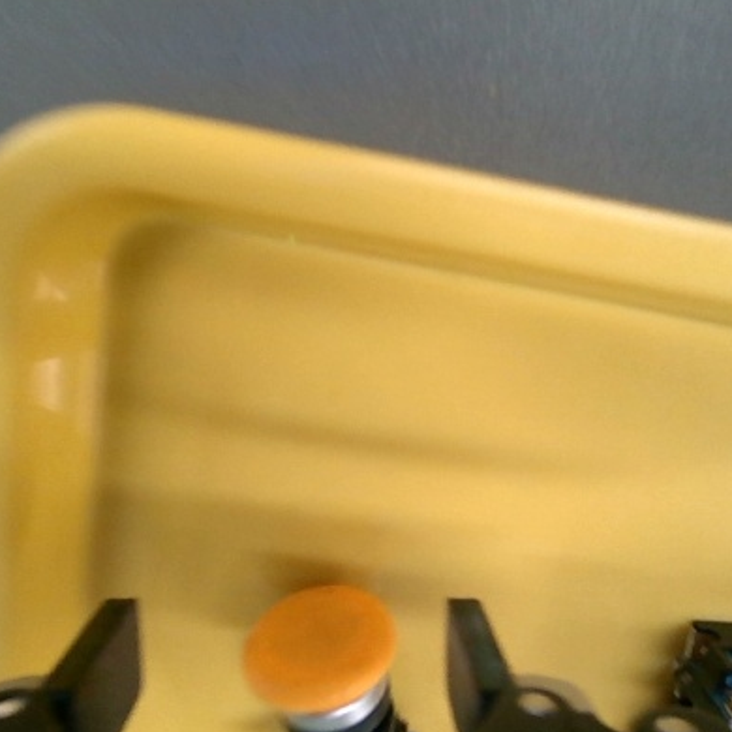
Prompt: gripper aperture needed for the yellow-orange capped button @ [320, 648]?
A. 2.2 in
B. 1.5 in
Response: B

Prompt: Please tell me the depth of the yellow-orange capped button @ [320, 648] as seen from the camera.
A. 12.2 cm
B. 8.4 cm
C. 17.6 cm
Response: C

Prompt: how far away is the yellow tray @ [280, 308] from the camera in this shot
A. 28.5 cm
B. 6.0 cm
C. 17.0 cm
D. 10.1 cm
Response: C

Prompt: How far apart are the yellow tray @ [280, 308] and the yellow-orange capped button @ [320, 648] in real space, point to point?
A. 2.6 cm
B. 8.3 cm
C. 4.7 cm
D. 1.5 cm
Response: B

